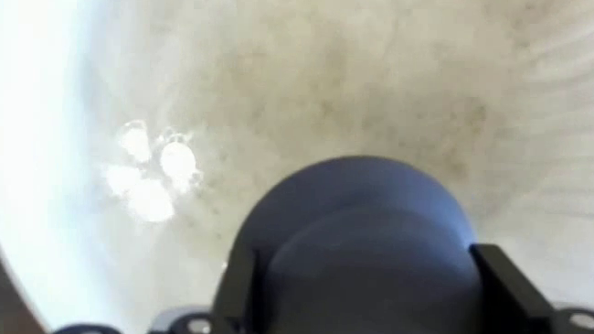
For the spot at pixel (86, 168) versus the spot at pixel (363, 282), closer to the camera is the spot at pixel (363, 282).
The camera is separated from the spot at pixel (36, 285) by 250 mm.
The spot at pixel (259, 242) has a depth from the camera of 160 mm.
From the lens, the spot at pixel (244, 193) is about 269 mm away.
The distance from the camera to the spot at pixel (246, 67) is 260 mm.
